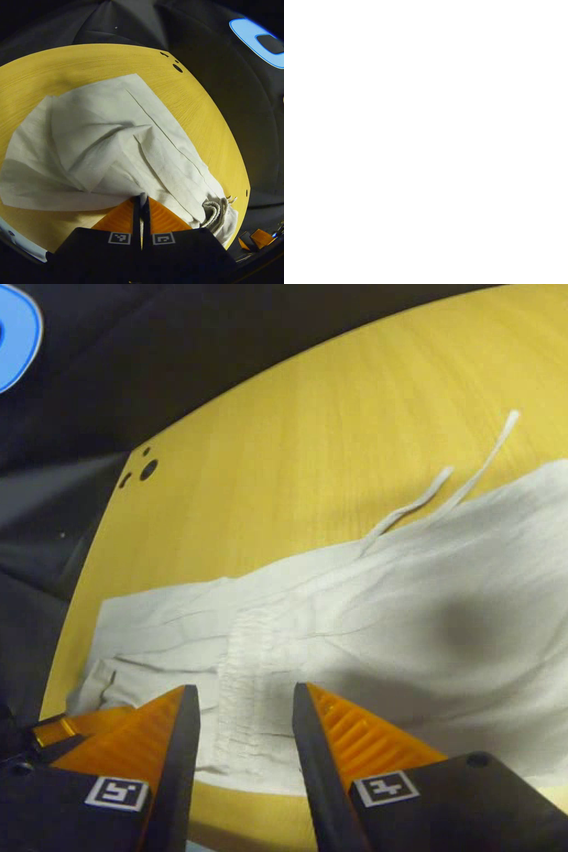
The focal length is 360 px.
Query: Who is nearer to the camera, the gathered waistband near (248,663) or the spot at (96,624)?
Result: The gathered waistband near (248,663)
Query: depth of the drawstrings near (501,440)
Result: 23.9 cm
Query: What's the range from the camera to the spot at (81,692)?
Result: 31.3 cm
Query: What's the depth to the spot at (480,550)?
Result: 21.8 cm
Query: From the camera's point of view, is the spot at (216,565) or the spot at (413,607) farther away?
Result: The spot at (216,565)
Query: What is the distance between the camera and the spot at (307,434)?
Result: 40.8 cm
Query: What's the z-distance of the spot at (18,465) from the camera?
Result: 59.1 cm
